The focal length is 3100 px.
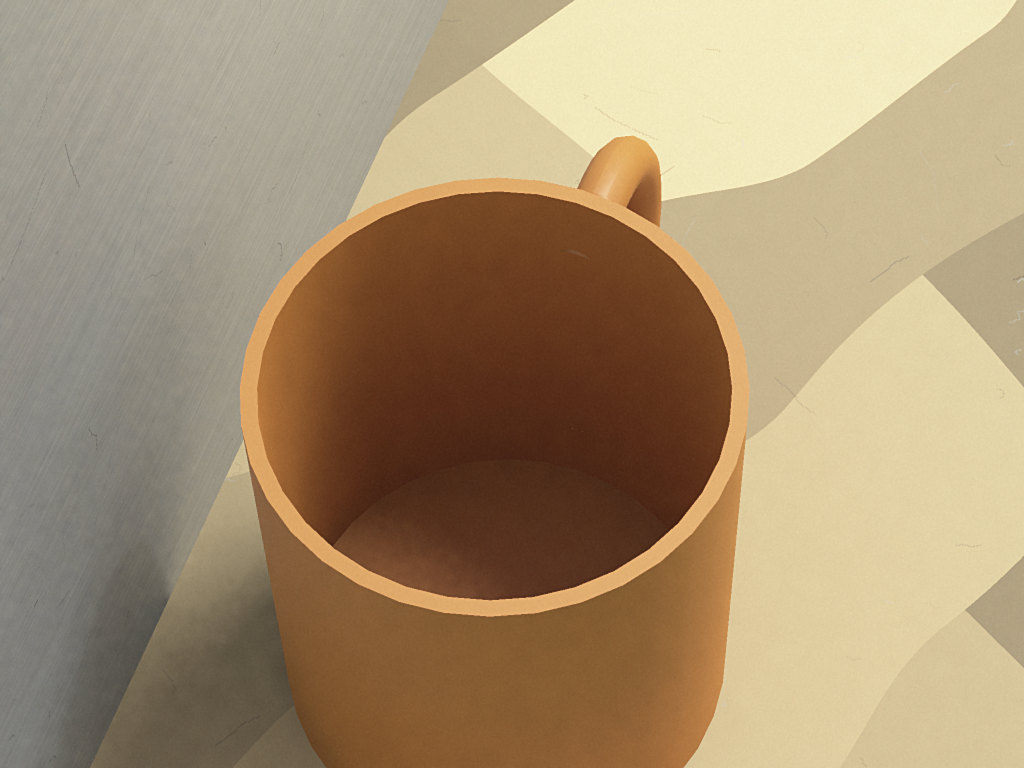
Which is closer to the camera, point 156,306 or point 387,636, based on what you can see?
point 387,636

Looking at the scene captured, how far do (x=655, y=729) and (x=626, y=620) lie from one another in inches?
2.17

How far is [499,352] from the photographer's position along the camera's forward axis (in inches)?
23.85

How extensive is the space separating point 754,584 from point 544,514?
1.78 inches

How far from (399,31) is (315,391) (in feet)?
0.403

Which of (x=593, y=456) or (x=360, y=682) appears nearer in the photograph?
(x=360, y=682)

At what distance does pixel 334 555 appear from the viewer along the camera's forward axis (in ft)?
1.708

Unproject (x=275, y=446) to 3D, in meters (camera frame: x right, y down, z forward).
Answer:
(-0.043, 0.011, 0.566)

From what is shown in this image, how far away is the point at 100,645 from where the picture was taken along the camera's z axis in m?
0.596

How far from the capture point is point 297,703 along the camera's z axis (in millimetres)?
608

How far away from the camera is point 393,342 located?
592mm

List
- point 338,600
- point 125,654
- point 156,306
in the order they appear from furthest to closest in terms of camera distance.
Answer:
point 125,654 → point 156,306 → point 338,600

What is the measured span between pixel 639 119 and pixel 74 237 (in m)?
0.206

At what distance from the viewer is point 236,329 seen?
62.2cm

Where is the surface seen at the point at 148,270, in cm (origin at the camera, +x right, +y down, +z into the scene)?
(-6.5, -2.0, 55.8)

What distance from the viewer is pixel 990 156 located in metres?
0.684

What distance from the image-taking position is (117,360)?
0.556 metres

